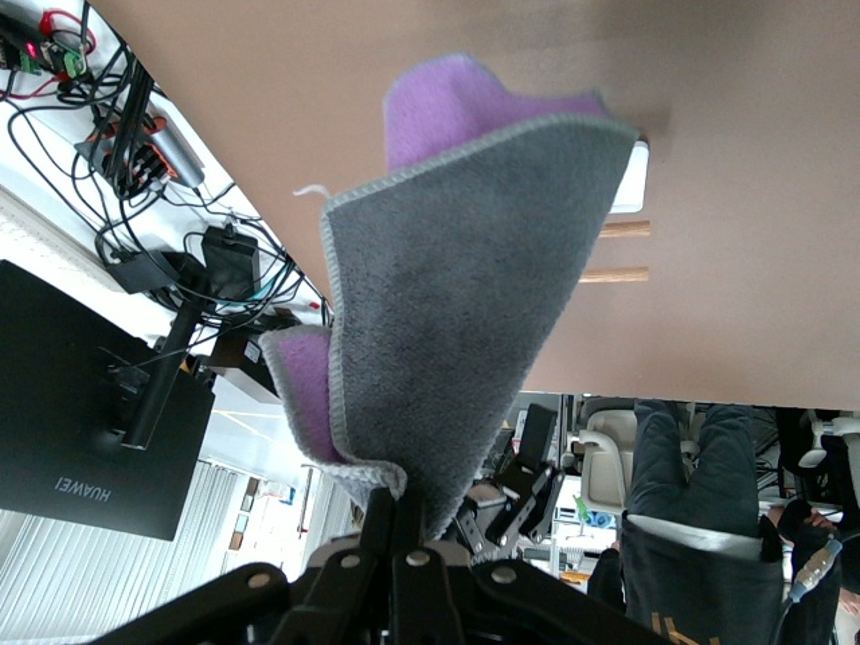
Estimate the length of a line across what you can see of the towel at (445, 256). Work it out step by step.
Real size ≈ 13.9 cm
Edge pixels: (331, 472), (529, 98)
Size in pixels = √((529 − 331)² + (472 − 98)²) = 423 px
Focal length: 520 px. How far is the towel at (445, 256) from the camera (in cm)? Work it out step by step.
Distance = focal length × real size ÷ size in pixels = 520 × 13.9 ÷ 423 = 17.1 cm
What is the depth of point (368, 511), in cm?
14.4
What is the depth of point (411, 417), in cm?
16.6
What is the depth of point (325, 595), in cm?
10.2
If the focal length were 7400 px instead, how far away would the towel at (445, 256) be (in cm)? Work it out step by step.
Distance = focal length × real size ÷ size in pixels = 7400 × 13.9 ÷ 423 = 243.2 cm
